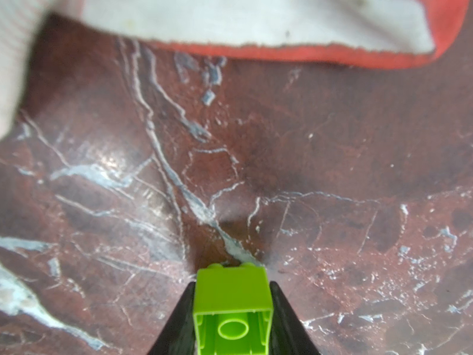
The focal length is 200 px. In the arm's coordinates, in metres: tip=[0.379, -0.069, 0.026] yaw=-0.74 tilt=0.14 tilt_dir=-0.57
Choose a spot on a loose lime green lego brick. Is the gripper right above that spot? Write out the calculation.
Loose lime green lego brick: at (233, 307)
Going straight down, the gripper lands at: (232, 289)
Gap right in the picture ≈ -0.002 m
Gap up in the picture ≈ 0.012 m, ignoring height (the point only appears below the landing spot because of the viewpoint)
Picture right, in the arm's axes = (cos(yaw), sin(yaw)) = (cos(-0.74), sin(-0.74)) = (0.738, -0.674)
Picture up, in the arm's axes = (-sin(yaw), cos(yaw)) = (0.674, 0.738)
Move = gap right × picture right + gap up × picture up = -0.002 × (0.738, -0.674) + 0.012 × (0.674, 0.738) = (0.007, 0.010) m
Goal = tip + move = (0.379, -0.069) + (0.007, 0.010) = (0.386, -0.059) m
Distance to move = √(0.007² + 0.010²) = 0.012 m
Lined up (within 0.02 m)? 0.012 < 0.02, so yes
